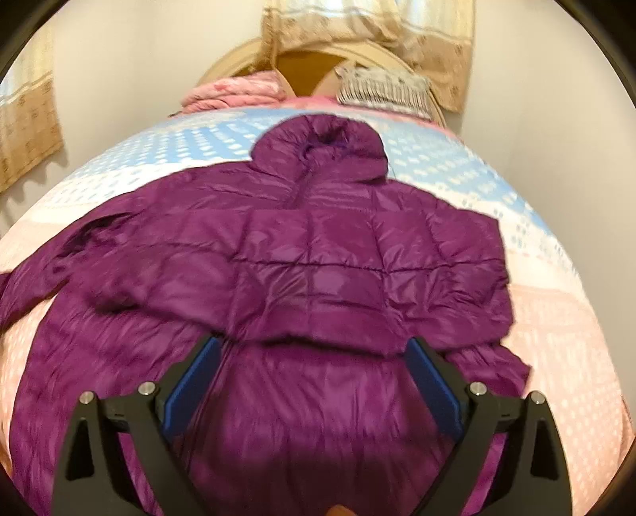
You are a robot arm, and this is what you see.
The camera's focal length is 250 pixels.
(1) Q: distance between the purple jacket at (318, 278) and the bed at (497, 191)?
a. 0.141 m
b. 0.272 m
c. 1.016 m
d. 0.525 m
Solution: d
(2) Q: distance between the surface at (352, 136) and the surface at (343, 196)?
a. 0.193 m
b. 0.127 m
Solution: a
(3) Q: distance between the surface at (405, 185) and the surface at (124, 275)?
a. 1.228 m
b. 2.309 m
c. 0.347 m
d. 0.653 m
Solution: c
